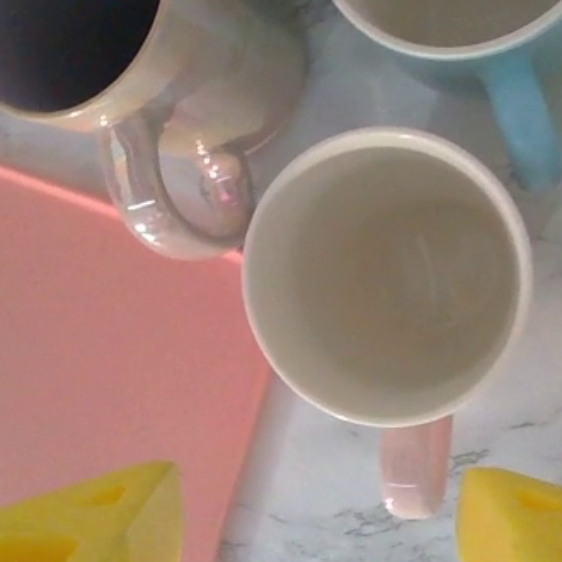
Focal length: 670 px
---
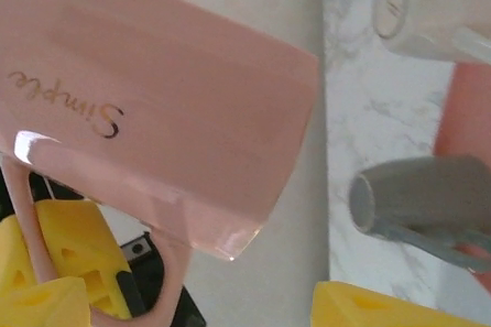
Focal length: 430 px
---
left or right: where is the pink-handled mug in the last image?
left
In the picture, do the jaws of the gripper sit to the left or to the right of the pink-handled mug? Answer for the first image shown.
left
